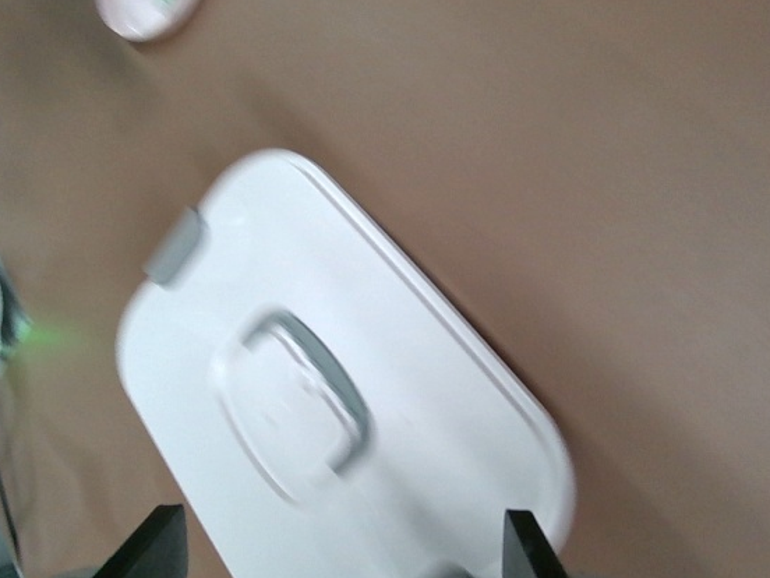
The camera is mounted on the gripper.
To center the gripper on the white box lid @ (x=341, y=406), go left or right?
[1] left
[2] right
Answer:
1
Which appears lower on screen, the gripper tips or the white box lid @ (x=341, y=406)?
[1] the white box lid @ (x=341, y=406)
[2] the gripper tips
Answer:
2
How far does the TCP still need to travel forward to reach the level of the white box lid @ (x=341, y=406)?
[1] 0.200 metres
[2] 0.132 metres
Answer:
1
